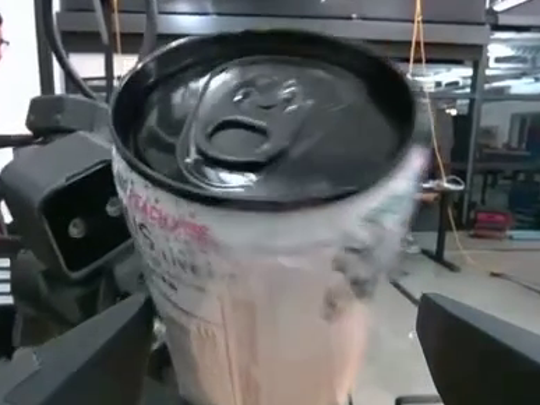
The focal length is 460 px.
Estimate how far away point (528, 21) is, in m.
4.231
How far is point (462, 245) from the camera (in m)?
4.946
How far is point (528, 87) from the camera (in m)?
4.402
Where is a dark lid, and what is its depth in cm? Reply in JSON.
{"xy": [263, 116], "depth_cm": 8.0}
